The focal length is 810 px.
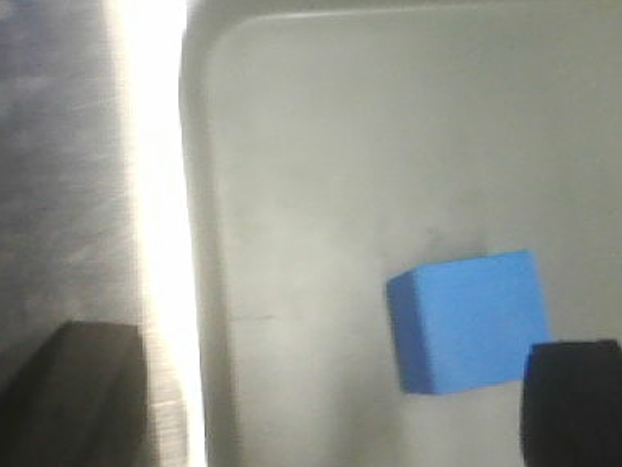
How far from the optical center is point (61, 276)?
0.821ft

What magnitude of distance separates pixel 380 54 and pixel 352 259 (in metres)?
0.07

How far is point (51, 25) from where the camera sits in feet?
0.86

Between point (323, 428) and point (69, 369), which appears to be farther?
point (323, 428)

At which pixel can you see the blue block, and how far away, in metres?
(472, 320), 0.225 metres

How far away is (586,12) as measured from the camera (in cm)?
28.1

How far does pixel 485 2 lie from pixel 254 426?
164 mm

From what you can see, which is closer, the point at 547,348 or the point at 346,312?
the point at 547,348

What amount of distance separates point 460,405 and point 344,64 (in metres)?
0.12

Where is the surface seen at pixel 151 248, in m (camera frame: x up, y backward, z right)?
(-0.005, -0.255, -0.050)

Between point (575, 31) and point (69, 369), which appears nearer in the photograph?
point (69, 369)

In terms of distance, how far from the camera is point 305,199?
0.858 feet

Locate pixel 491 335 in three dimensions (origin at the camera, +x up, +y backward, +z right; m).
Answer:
(-0.028, -0.225, 0.050)

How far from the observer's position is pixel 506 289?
228 mm

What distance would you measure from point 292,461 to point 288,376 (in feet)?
0.08

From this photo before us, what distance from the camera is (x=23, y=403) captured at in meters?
0.10

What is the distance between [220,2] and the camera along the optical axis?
0.26 metres

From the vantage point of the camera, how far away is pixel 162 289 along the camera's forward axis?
0.25 m
